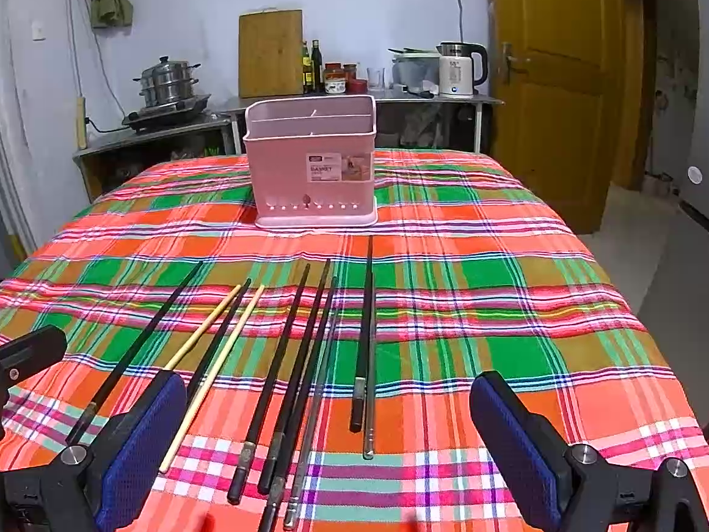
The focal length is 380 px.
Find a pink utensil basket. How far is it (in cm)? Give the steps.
Pixel: (308, 148)
Endpoints: (249, 163), (372, 160)
Apparent span = √((372 − 249)² + (163 − 160)²) = 123 px
Actual span ≈ 14.0 cm
Distance = focal length × actual span / apparent span = 380 × 14.0 / 123 = 43.3 cm
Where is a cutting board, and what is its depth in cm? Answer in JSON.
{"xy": [270, 38], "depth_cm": 154.6}
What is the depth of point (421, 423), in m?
0.208
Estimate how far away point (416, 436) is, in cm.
20.2
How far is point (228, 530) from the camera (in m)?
0.159
